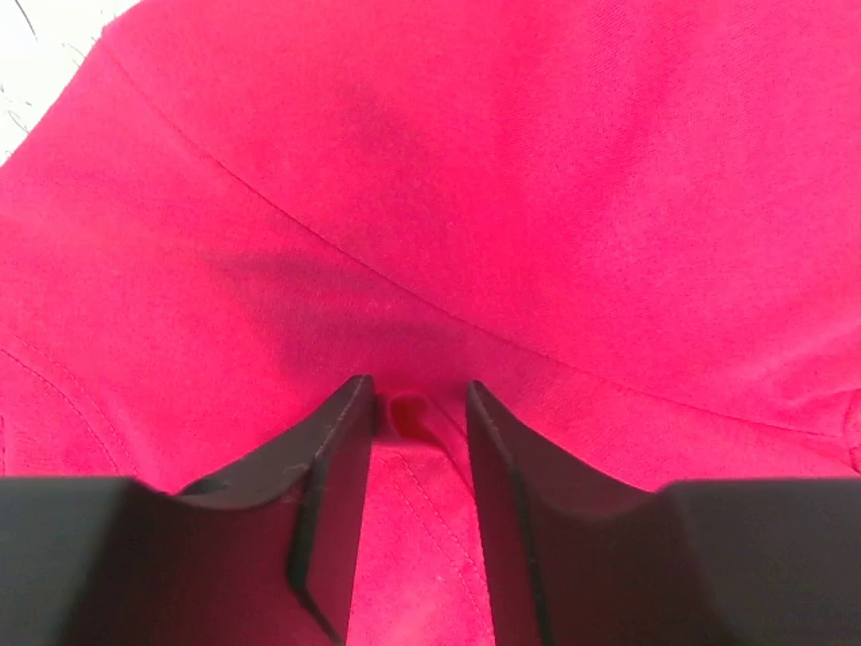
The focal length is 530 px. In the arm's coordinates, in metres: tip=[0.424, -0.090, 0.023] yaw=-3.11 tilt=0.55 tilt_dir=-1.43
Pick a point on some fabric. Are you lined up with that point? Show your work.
Fabric: pixel (584, 207)
Where the gripper would land: (416, 384)
Offset right in the image: about 0.043 m
Offset up in the image: about 0.051 m
Image right, in the arm's axes = (cos(yaw), sin(yaw)) = (cos(-3.11), sin(-3.11)) = (-1.000, -0.032)
Image up, in the arm's axes = (-sin(yaw), cos(yaw)) = (0.032, -1.000)
Move = offset right * image right + offset up * image up = 0.043 * (-1.000, -0.032) + 0.051 * (0.032, -1.000) = (-0.041, -0.052) m
New position = tip + move = (0.424, -0.090) + (-0.041, -0.052) = (0.383, -0.142) m
Distance to move = sqrt((-0.041)^2 + (-0.052)^2) = 0.066 m
Lined up (within 0.02 m)? 0.066 >= 0.02, so no
